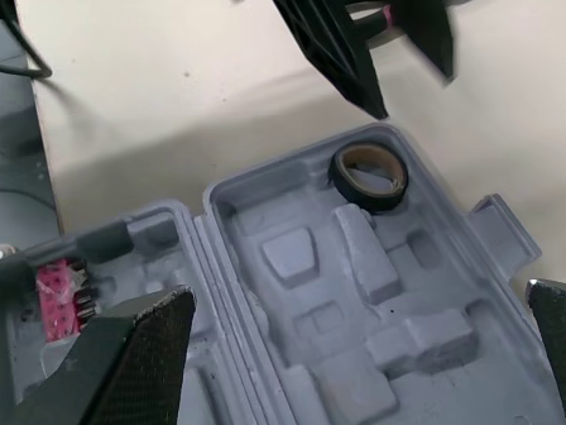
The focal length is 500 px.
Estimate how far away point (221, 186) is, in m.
0.277
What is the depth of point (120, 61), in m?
0.362
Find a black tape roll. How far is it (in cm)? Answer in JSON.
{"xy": [358, 154], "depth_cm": 29.1}
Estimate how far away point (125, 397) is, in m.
0.068
